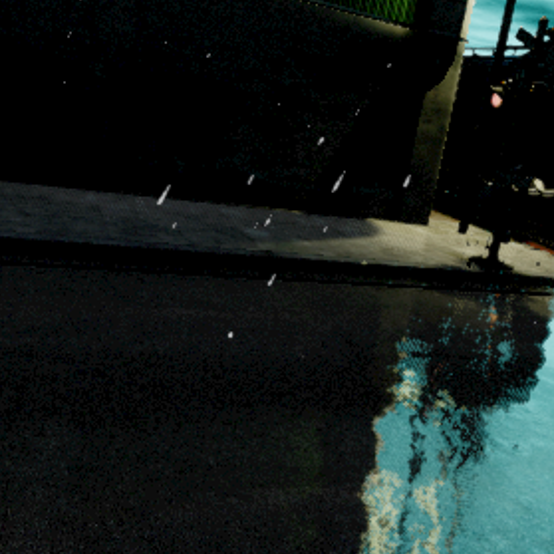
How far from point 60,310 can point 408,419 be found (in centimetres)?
417

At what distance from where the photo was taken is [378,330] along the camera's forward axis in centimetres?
900

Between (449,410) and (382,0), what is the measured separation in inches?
434

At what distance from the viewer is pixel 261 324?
849 cm

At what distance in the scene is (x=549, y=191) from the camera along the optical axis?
647 inches

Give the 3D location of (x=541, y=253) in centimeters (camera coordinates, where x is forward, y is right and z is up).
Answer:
(1567, 672, 67)

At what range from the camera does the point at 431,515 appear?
205 inches

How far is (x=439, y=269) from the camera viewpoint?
11998 millimetres

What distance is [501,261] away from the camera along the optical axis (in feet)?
45.3

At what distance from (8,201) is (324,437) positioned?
7.89 meters

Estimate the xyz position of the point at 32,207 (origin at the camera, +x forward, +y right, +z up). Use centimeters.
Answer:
(1129, -414, 130)

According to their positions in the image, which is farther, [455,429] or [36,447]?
[455,429]

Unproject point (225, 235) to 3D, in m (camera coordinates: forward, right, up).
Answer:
(11.73, -0.89, 0.85)

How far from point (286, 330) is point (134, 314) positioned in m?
1.91

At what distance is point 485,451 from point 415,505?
132 cm

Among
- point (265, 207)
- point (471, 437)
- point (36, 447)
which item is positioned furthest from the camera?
point (265, 207)

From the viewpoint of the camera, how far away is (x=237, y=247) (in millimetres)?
11042

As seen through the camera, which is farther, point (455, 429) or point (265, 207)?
point (265, 207)

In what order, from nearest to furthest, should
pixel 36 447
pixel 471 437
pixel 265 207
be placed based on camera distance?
pixel 36 447, pixel 471 437, pixel 265 207

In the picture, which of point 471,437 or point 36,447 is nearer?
point 36,447

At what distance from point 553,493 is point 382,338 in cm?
331

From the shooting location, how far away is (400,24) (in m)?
14.5

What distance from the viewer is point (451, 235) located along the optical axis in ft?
52.2
